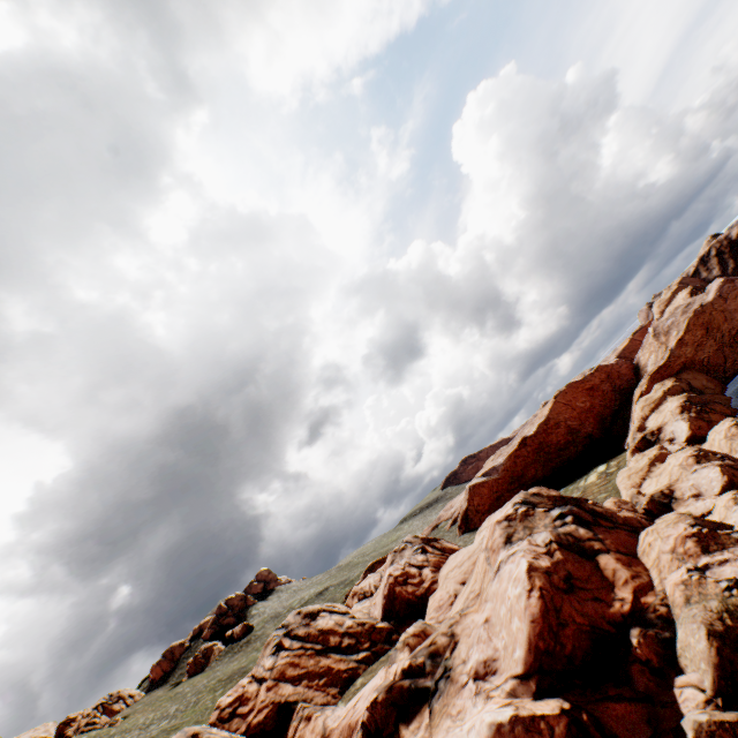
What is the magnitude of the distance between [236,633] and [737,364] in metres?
86.5

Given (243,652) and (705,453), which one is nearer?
(705,453)

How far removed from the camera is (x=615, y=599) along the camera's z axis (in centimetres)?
1672

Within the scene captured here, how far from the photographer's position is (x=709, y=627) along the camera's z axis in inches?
503

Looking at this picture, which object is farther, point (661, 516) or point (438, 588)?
point (438, 588)

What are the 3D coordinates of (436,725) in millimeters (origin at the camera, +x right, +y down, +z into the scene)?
(3408, 18029, 18641)

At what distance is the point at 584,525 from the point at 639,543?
104 inches

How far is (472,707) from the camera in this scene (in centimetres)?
1711

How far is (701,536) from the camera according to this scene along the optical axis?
1636cm

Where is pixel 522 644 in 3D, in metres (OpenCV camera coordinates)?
(6.86, 12.26, 16.45)

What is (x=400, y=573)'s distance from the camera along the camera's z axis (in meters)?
40.0

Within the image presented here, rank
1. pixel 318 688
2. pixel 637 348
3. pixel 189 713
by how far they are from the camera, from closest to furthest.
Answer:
1. pixel 318 688
2. pixel 189 713
3. pixel 637 348

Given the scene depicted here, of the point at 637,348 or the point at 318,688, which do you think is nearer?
the point at 318,688

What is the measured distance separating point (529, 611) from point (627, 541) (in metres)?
8.16

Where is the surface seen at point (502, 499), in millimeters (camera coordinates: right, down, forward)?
(20088, 19741, 55656)

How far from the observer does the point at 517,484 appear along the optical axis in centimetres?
5616

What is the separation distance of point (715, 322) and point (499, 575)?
1611 inches

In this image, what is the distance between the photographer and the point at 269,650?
35.3 meters

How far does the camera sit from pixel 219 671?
192 ft

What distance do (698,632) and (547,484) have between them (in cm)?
4271

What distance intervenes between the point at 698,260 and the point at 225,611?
12173cm

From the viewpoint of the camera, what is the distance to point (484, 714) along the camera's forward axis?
14570 mm

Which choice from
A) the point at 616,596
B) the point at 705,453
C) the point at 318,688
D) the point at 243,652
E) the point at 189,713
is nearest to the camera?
the point at 616,596
